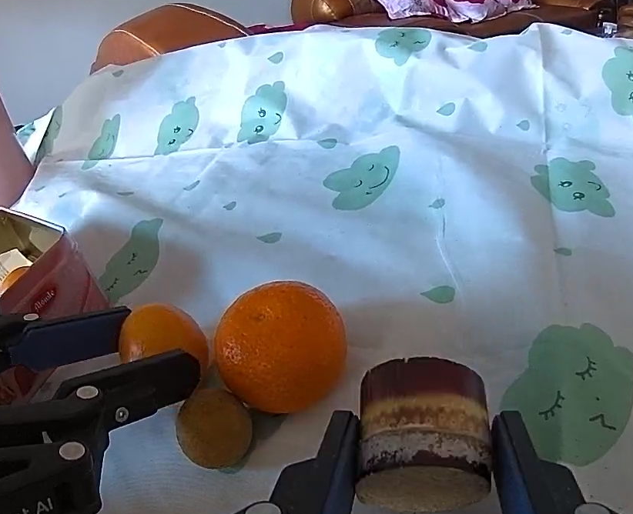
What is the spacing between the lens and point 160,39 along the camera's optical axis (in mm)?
1242

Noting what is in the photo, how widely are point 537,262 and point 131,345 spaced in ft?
0.536

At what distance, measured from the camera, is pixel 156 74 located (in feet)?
1.452

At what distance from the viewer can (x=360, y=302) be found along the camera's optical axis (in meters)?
0.198

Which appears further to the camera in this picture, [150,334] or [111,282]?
[111,282]

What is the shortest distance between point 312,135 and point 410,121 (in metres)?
0.073

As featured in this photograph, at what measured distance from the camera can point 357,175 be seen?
0.288m

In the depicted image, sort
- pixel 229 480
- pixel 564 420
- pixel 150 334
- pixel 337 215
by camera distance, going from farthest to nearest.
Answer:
pixel 337 215 → pixel 150 334 → pixel 229 480 → pixel 564 420

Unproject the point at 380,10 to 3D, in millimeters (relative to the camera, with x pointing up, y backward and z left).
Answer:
(1297, -2227, -271)

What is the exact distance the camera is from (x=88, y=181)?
374mm

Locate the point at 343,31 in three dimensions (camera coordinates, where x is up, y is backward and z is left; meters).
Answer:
(0.189, -0.365, -0.014)

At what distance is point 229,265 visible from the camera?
0.240m

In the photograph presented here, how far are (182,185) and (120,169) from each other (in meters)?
0.107

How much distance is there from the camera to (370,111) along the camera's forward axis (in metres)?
0.342

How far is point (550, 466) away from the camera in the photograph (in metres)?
0.077

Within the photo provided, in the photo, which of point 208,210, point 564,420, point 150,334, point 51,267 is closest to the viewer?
point 564,420

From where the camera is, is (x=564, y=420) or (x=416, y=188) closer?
(x=564, y=420)

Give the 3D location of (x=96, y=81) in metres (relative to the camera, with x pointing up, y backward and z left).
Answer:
(0.198, -0.469, 0.257)

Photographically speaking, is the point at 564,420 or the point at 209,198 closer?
the point at 564,420

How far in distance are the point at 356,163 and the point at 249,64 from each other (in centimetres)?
16.8

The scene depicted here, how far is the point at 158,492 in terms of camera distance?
0.146 m

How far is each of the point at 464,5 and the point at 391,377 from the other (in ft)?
8.911

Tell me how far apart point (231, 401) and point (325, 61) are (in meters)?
0.294
